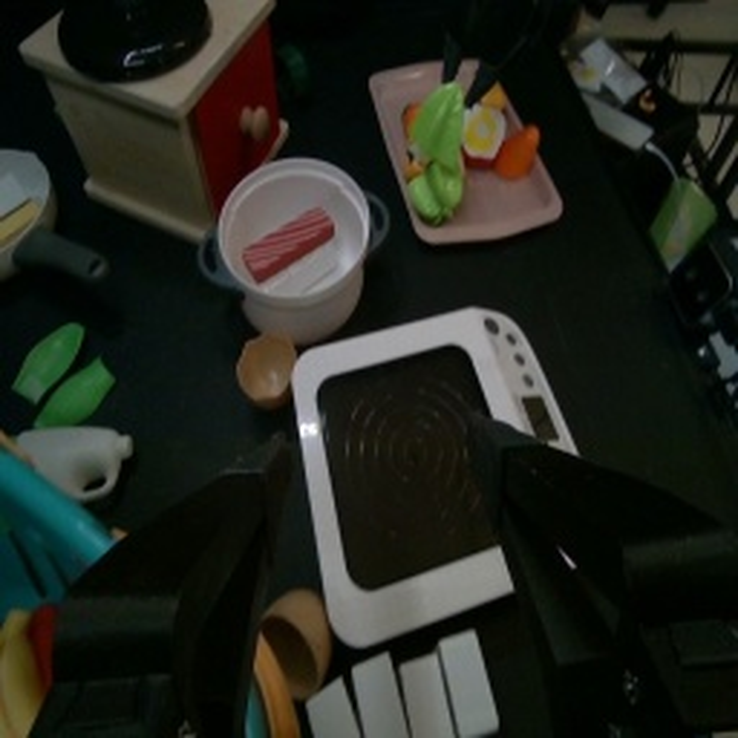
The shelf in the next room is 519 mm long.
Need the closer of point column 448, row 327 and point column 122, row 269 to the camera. point column 448, row 327
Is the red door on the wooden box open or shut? It is shut.
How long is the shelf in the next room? 519 mm
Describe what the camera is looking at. The camera looks down at a dark table covered with toy kitchen items, with the black gripper jaws in the foreground. A white toy cooktop sits near the middle, with a pot, a pink tray of play food and a wooden box with a red door beyond it. More toys, including green leaf shapes and a small white jug, lie on the left.
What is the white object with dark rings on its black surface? A toy cooktop
